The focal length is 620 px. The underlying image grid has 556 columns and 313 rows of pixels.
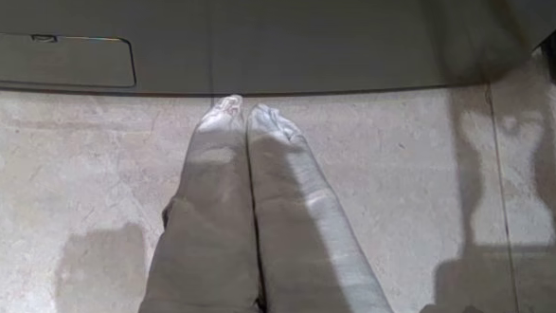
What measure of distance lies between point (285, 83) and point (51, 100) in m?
0.273

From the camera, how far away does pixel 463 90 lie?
2.552 ft

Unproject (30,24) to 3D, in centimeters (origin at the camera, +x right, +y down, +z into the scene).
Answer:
(-22.5, -12.1, 54.4)

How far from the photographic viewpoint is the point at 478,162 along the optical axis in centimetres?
75.6

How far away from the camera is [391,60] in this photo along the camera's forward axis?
2.206 feet

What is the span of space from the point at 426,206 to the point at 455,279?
85 millimetres

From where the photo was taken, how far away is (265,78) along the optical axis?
680 mm

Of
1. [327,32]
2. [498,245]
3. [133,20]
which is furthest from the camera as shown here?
[498,245]

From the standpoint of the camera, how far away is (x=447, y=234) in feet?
2.379

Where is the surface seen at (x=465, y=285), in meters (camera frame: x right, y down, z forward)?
(0.202, 0.141, 0.711)

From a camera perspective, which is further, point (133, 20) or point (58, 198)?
point (58, 198)

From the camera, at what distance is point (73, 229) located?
0.666 meters

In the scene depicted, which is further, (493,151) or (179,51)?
(493,151)

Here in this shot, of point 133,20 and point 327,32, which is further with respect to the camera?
point 327,32

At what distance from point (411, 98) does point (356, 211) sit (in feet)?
0.508

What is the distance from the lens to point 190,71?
65.0cm

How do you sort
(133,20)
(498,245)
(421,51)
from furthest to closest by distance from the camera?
(498,245)
(421,51)
(133,20)

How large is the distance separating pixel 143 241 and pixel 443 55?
0.375m

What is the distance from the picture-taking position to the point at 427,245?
2.356 ft

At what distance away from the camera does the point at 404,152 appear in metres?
0.747

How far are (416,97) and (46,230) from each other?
0.455 meters

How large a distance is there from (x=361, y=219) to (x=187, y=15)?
1.027 feet

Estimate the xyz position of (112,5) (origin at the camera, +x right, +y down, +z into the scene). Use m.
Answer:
(-0.141, -0.129, 0.518)
